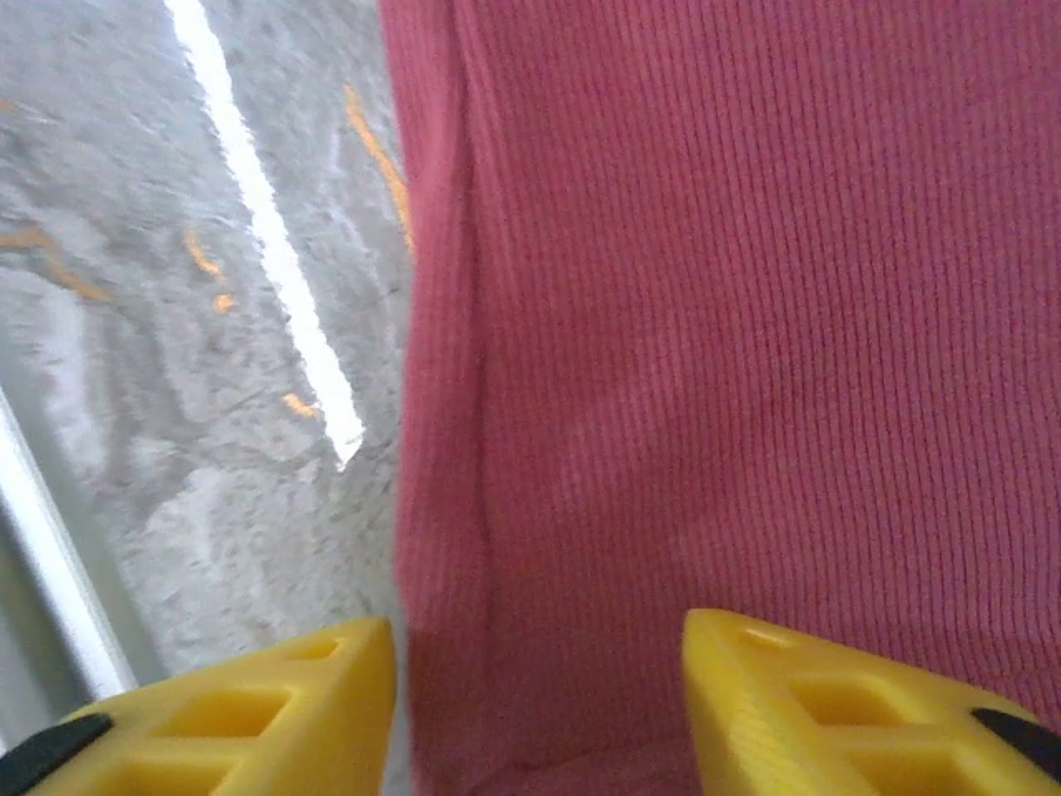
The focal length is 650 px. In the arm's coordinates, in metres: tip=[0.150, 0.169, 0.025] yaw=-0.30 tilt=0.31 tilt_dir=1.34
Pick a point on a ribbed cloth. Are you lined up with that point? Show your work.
Ribbed cloth: pixel (735, 339)
Spot straight below the gripper: (540, 620)
Gap right in the picture ≈ 0.028 m
Gap up in the picture ≈ 0.043 m
Picture right, in the arm's axes = (cos(yaw), sin(yaw)) = (cos(-0.30), sin(-0.30)) = (0.955, -0.296)
Picture up, in the arm's axes = (-sin(yaw), cos(yaw)) = (0.296, 0.955)
Move = gap right × picture right + gap up × picture up = 0.028 × (0.955, -0.296) + 0.043 × (0.296, 0.955) = (0.039, 0.033) m
New position = tip + move = (0.150, 0.169) + (0.039, 0.033) = (0.189, 0.202) m
Length of the move = √(0.039² + 0.033²) = 0.051 m
Lined up (within 0.02 m)? 0.051 ≥ 0.02, so no
